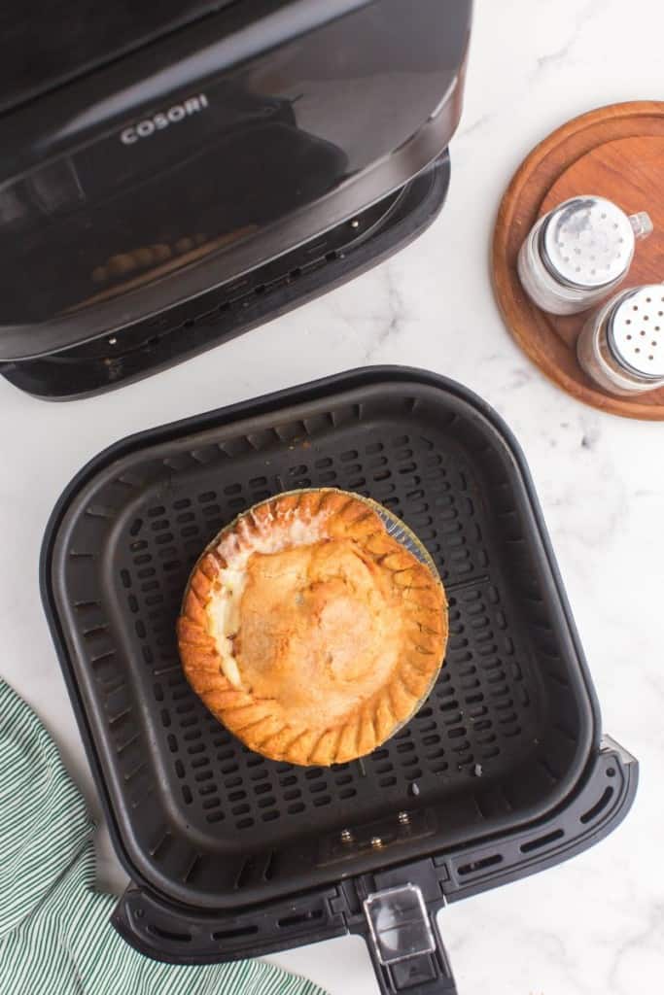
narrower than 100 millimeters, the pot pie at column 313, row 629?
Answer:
Nope.
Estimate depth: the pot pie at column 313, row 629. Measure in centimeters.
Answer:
54.7 centimeters.
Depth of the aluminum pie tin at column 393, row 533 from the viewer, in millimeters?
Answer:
571 millimeters.
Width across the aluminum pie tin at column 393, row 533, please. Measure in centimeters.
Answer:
11.4 centimeters.
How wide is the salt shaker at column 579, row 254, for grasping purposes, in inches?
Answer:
1.9 inches.
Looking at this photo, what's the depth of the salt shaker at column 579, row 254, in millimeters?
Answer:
544 millimeters.
